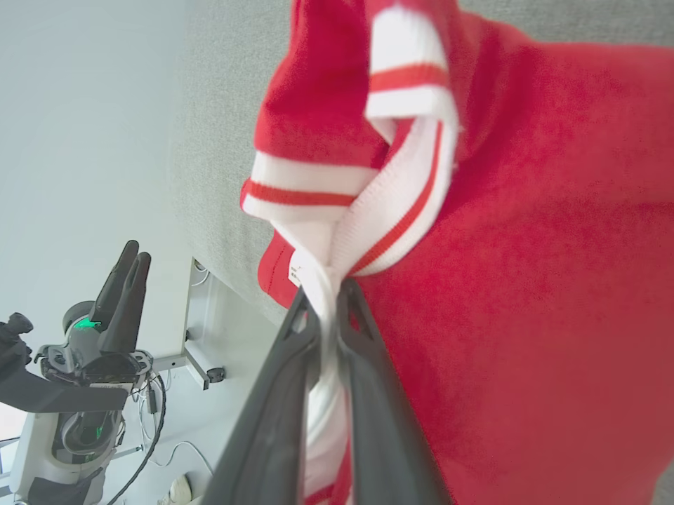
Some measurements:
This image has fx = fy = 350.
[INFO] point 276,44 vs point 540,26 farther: point 276,44
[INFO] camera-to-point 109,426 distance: 291 mm
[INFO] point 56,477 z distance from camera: 289 mm
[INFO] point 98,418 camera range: 285 mm
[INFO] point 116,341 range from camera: 256 mm
